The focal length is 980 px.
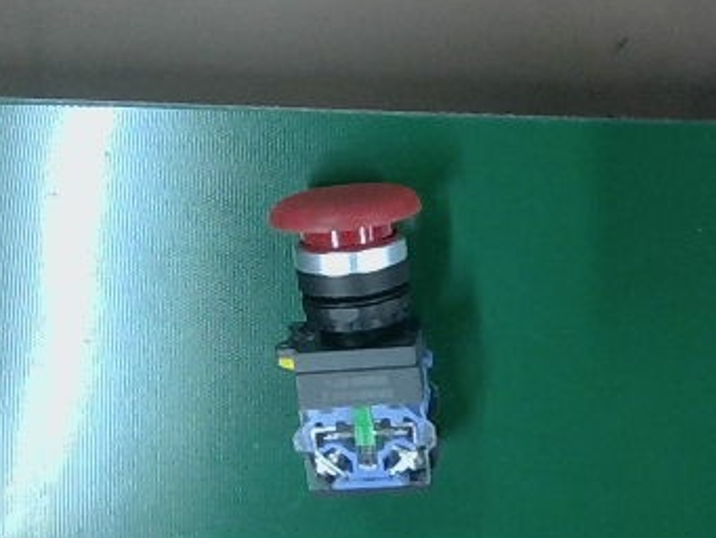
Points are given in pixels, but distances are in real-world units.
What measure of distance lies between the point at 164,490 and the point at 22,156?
10.2cm

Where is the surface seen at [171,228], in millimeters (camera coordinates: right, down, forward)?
(-52, -11, 278)

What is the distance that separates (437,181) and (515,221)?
0.024 metres

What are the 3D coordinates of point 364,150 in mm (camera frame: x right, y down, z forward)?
(2, -32, 269)

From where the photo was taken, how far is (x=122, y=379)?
0.286 metres

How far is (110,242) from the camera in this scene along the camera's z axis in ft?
0.921

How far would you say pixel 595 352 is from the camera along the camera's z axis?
26.9 cm

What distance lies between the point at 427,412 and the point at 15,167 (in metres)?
0.132

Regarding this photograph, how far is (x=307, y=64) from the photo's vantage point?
0.336 metres

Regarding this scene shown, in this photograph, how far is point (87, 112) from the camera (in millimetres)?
276

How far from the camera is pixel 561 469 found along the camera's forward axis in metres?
0.274

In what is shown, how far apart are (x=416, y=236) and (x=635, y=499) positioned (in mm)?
98

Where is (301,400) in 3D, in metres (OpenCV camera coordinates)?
(-0.014, 0.034, 0.254)

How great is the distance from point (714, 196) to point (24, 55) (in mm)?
233

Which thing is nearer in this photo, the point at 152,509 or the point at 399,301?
the point at 399,301

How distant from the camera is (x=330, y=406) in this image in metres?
0.253

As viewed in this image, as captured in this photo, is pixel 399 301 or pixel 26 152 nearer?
pixel 399 301

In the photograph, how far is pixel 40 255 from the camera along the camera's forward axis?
283 mm

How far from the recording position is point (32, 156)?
0.280 meters

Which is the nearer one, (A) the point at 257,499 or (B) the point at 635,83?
(A) the point at 257,499

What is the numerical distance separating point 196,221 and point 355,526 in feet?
0.322

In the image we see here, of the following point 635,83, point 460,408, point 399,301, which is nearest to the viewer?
point 399,301

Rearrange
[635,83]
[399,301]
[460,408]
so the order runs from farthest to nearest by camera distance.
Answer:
[635,83] → [460,408] → [399,301]
